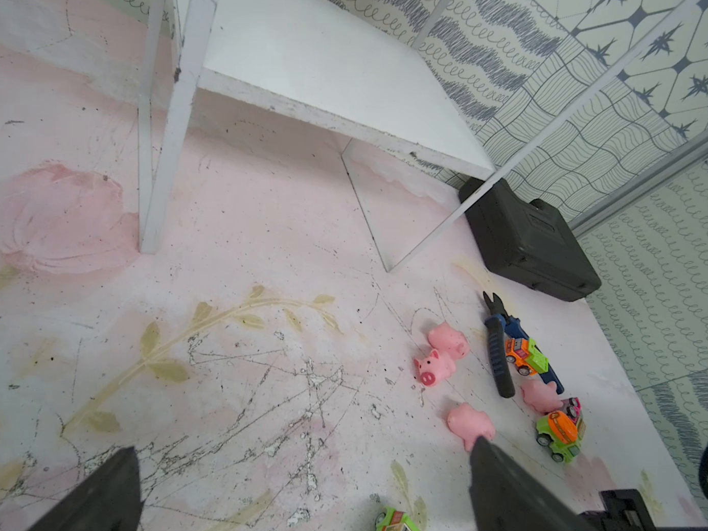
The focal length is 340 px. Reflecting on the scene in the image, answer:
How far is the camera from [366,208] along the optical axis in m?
0.50

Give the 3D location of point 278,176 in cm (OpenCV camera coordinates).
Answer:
(-9.8, -10.5, 42.7)

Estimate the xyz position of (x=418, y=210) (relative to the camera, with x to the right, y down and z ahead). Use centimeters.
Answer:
(10.0, -8.3, 58.3)

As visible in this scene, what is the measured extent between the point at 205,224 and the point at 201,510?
0.22 metres

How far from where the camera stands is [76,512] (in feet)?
0.21

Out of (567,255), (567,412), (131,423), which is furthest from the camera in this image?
(567,255)

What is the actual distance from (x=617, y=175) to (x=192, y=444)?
0.92 m

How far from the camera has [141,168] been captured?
0.31 meters

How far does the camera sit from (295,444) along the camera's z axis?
0.26m

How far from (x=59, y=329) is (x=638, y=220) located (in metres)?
1.01

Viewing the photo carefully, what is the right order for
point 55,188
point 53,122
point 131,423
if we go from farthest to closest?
point 53,122, point 55,188, point 131,423

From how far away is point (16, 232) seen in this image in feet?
0.72

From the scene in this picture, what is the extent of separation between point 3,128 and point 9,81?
6.0 centimetres

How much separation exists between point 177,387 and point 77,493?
18.2cm

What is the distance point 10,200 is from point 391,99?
0.31m

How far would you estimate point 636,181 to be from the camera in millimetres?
813

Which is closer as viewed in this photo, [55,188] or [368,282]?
[55,188]

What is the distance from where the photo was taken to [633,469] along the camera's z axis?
0.52 meters

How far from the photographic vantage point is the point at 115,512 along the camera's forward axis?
0.08 m

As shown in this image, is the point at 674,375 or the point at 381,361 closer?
the point at 381,361

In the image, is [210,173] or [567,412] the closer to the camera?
[210,173]

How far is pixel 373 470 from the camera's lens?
0.29m

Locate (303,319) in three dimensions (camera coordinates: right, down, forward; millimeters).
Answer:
(-51, 49, 332)
